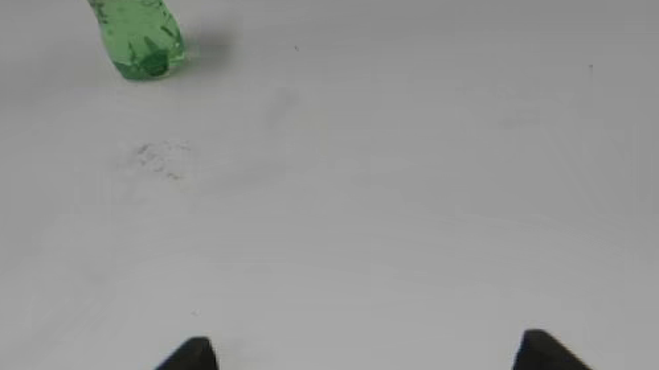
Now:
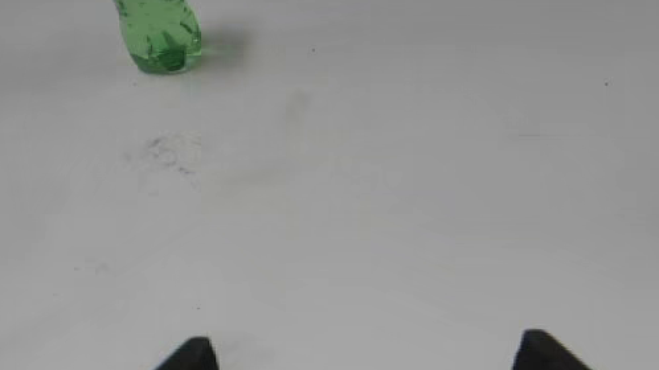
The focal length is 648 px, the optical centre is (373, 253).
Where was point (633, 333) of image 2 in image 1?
[628, 313]
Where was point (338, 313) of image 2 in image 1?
[333, 310]
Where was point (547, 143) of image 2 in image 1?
[534, 128]
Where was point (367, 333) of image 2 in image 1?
[363, 328]
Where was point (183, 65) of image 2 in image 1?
[166, 70]
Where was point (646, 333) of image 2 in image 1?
[641, 312]
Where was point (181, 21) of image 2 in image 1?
[162, 26]
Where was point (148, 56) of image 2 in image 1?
[131, 62]
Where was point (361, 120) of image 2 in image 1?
[348, 116]
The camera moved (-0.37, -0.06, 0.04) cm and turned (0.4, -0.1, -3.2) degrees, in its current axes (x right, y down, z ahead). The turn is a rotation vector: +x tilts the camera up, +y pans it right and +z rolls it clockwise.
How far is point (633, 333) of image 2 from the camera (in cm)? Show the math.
In image 1: (628, 313)
Lens distortion: small
With the camera's turn undone = (628, 313) rotated by (-0.4, 0.1, 3.2) degrees = (626, 332)
Disparity in x = 626 − 633 = -7 px, too small to triangulate
Estimated depth ≈ 37.9 cm
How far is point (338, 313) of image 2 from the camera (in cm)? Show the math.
In image 1: (333, 310)
Lens distortion: small
With the camera's turn undone = (333, 310) rotated by (-0.4, 0.1, 3.2) degrees = (331, 312)
Disparity in x = 331 − 338 = -7 px, too small to triangulate
Estimated depth ≈ 39.2 cm
